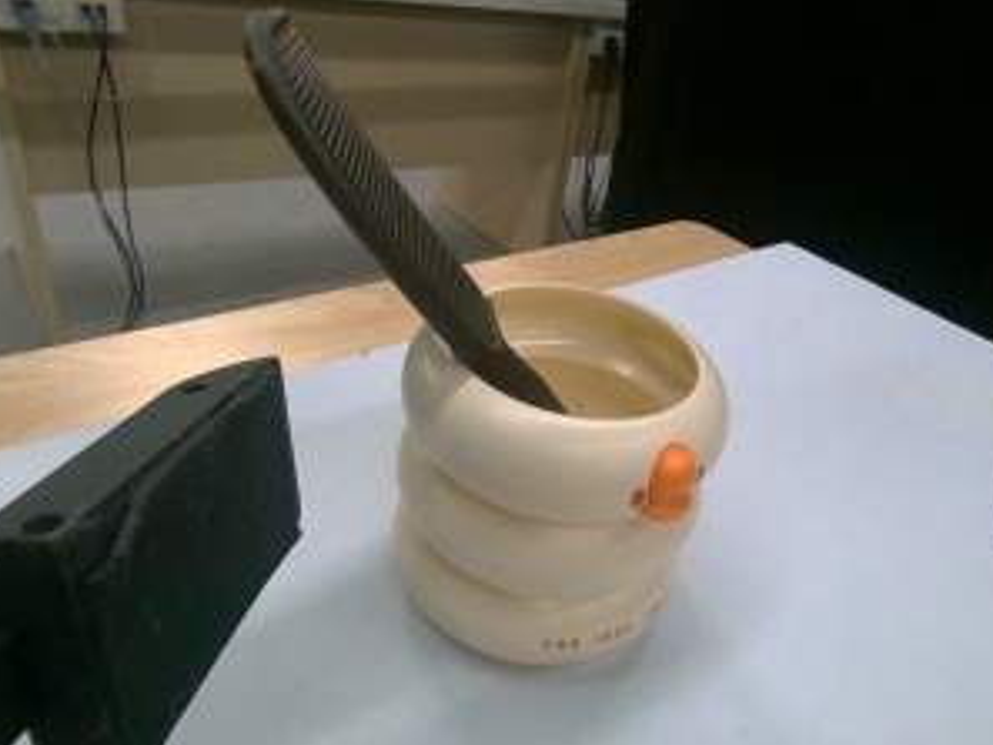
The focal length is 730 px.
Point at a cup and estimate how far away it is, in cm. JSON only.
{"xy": [553, 496], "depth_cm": 19.5}
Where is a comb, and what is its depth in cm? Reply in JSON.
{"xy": [346, 162], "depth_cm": 16.8}
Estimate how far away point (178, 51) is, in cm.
126.0
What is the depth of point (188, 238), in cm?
191.4
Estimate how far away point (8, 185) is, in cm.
127.5
